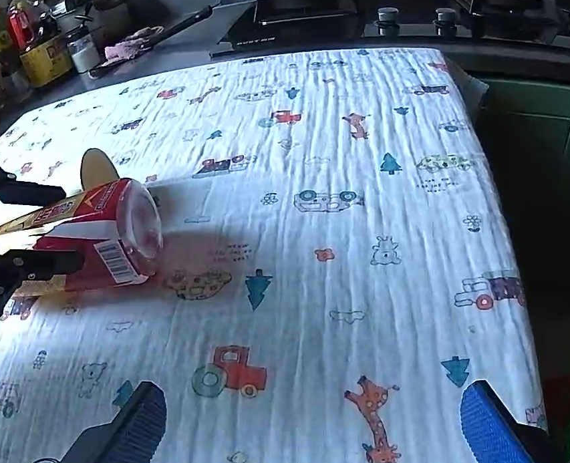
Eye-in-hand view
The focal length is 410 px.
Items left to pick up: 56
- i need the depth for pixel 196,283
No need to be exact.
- ~0.28 m
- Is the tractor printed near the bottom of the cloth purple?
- No, it's red.
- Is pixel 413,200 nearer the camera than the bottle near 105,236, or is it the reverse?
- the bottle near 105,236
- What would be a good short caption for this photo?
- Red container on a patterned cloth
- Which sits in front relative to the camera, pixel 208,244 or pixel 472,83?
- pixel 208,244
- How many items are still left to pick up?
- 56 items
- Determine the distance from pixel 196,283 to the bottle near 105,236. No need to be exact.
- ~0.07 m
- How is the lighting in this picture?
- The light is dim and bluish, with the right side and background in deep shadow.
